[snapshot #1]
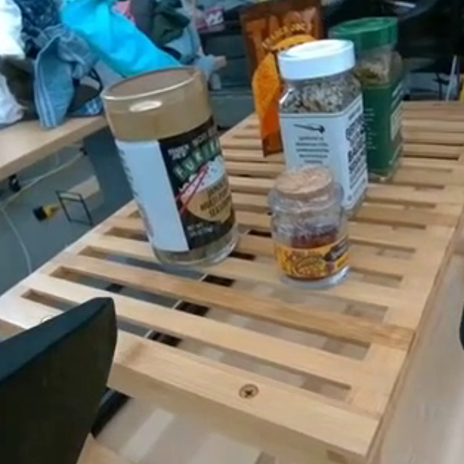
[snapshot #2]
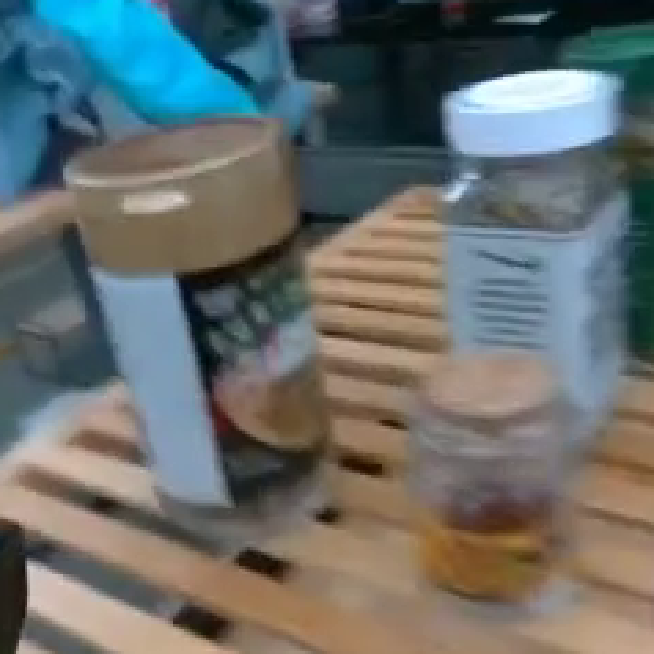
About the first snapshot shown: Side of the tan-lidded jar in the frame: left.
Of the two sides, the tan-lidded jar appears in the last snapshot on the left.
